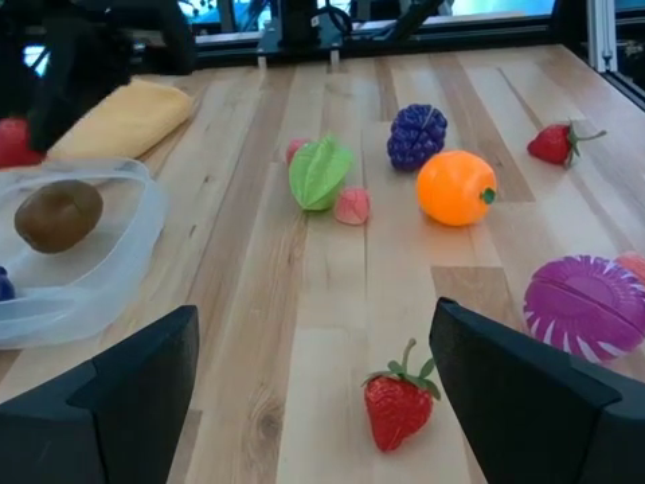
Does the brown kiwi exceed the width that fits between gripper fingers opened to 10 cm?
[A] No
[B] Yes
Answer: [A]
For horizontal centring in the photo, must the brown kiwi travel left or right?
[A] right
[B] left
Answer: [A]
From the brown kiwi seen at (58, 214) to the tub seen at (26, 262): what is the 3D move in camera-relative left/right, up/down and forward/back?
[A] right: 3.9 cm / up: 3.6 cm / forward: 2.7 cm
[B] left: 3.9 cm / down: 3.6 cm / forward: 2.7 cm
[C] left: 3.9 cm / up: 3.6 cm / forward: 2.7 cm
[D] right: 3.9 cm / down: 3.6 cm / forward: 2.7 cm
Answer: [B]
